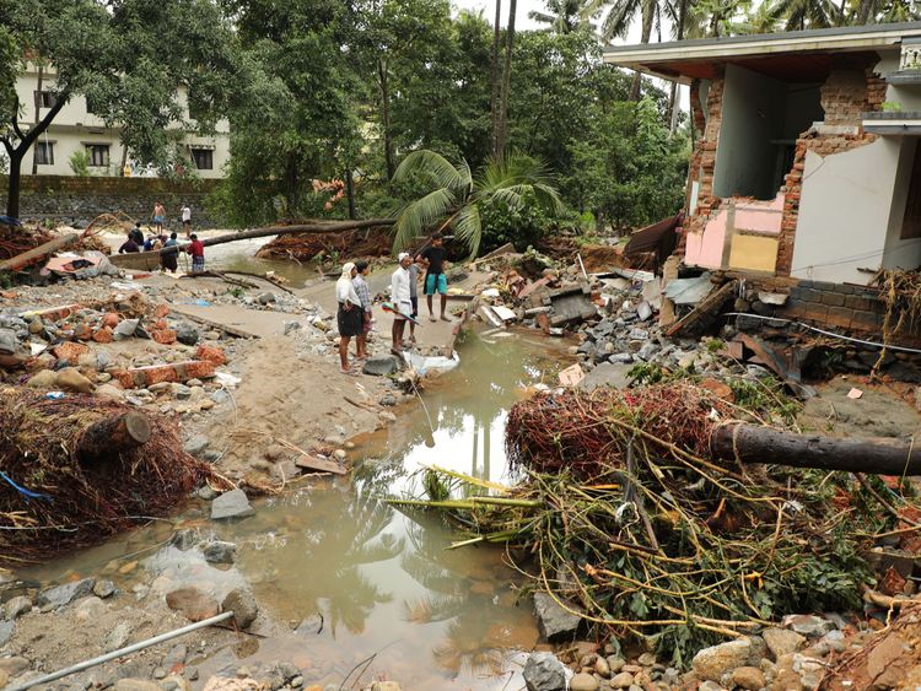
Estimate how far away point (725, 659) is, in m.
3.936
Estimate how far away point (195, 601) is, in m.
4.883
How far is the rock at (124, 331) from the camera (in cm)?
927.3
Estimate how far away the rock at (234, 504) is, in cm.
635.0
